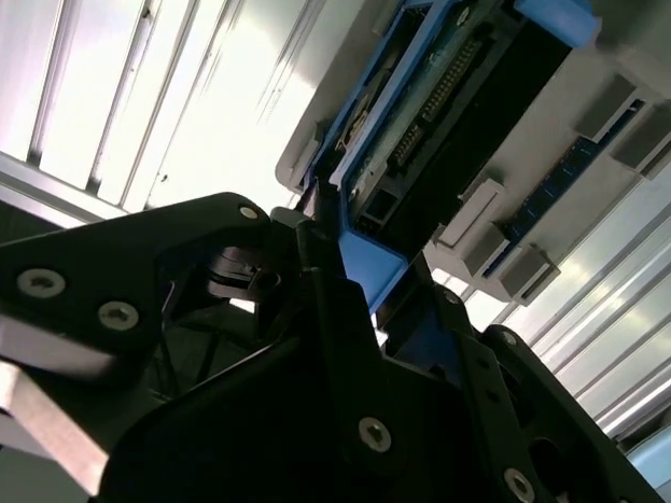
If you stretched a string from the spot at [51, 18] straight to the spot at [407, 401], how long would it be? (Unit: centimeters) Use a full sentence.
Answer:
The spot at [407, 401] lies at a distance from the spot at [51, 18] of about 28.9 centimeters.
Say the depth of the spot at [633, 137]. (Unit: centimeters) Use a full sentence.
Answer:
The depth of the spot at [633, 137] is 26.8 centimeters.
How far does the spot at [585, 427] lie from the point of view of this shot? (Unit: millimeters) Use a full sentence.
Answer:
The z-distance from the camera to the spot at [585, 427] is 94 millimeters.
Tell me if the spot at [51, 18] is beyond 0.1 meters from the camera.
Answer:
yes
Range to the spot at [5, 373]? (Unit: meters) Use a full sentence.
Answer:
The spot at [5, 373] appears at a camera distance of 0.060 meters.
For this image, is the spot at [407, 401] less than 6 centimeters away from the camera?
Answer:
no
